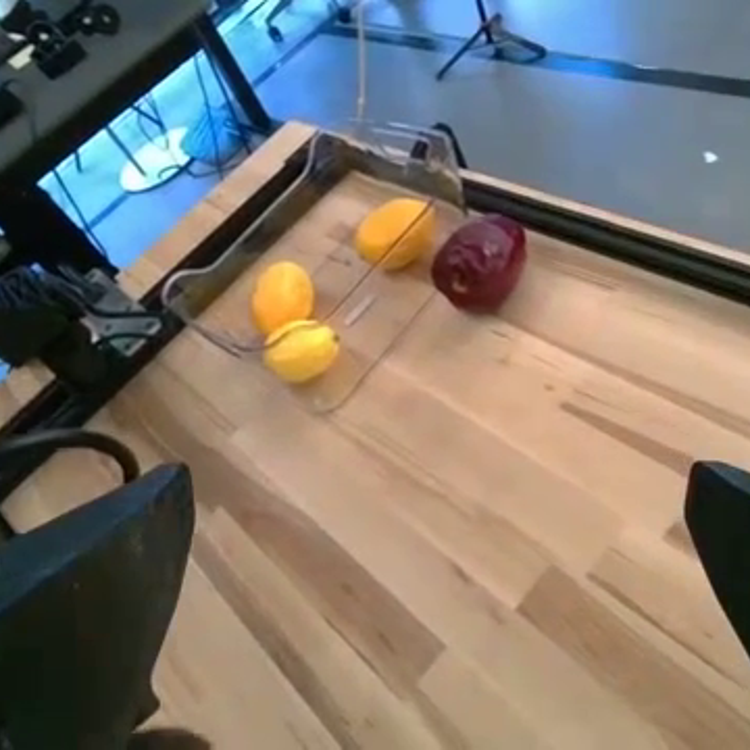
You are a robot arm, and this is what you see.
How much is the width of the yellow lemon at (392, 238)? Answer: ~76 millimeters
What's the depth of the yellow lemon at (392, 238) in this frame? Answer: ~612 millimeters
